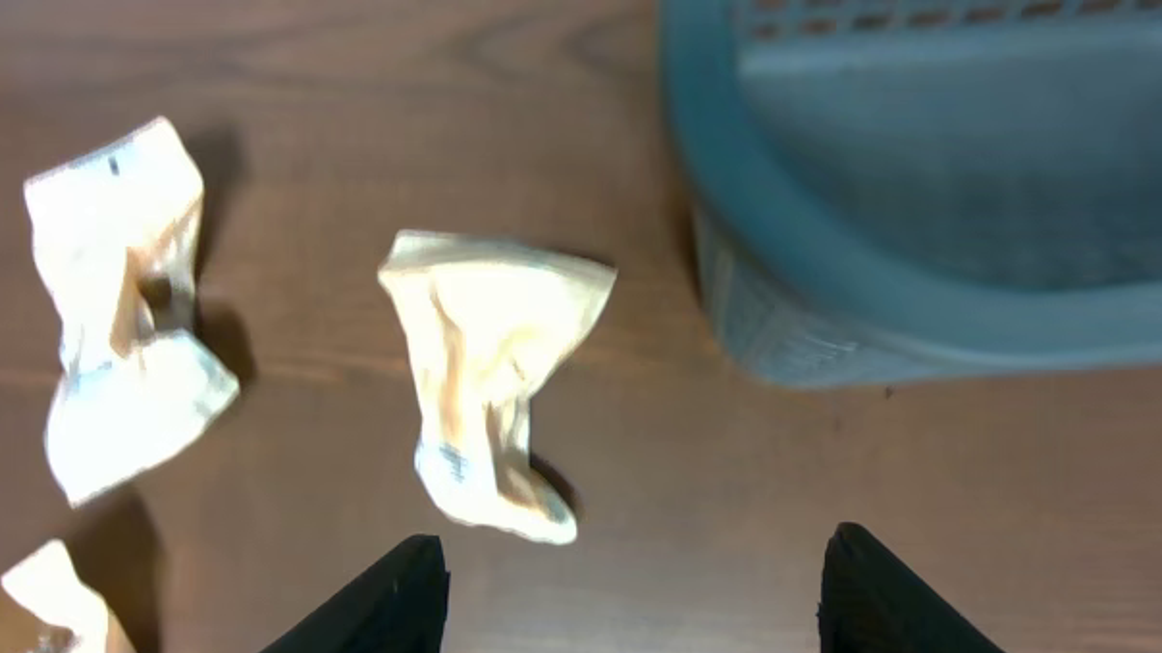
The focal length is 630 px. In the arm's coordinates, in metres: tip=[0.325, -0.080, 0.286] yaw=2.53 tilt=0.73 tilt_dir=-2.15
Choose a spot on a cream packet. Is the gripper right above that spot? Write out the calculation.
Cream packet: pixel (52, 648)
Going straight down, the gripper lands at: (605, 534)
Gap right in the picture ~ -0.312 m
Gap up in the picture ~ -0.066 m
Picture right, in the arm's axes = (cos(yaw), sin(yaw)) = (cos(2.53), sin(2.53)) = (-0.819, 0.574)
Picture up, in the arm's axes = (-sin(yaw), cos(yaw)) = (-0.574, -0.819)
Move = gap right * picture right + gap up * picture up = -0.312 * (-0.819, 0.574) + (-0.066) * (-0.574, -0.819) = (0.293, -0.125) m
New position = tip + move = (0.325, -0.080) + (0.293, -0.125) = (0.618, -0.205) m
Length of the move = sqrt(0.293**2 + (-0.125)**2) = 0.319 m
Lined up (within 0.02 m)? 0.319 >= 0.02, so no
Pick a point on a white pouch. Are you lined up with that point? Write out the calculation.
White pouch: pixel (147, 386)
Going straight down, the gripper lands at: (605, 534)
Gap right in the picture ~ -0.262 m
Gap up in the picture ~ 0.078 m
Picture right, in the arm's axes = (cos(yaw), sin(yaw)) = (cos(2.53), sin(2.53)) = (-0.819, 0.574)
Picture up, in the arm's axes = (-sin(yaw), cos(yaw)) = (-0.574, -0.819)
Move = gap right * picture right + gap up * picture up = -0.262 * (-0.819, 0.574) + 0.078 * (-0.574, -0.819) = (0.170, -0.214) m
New position = tip + move = (0.325, -0.080) + (0.170, -0.214) = (0.495, -0.294) m
Length of the move = sqrt(0.170**2 + (-0.214)**2) = 0.273 m
Lined up (within 0.02 m)? 0.273 >= 0.02, so no
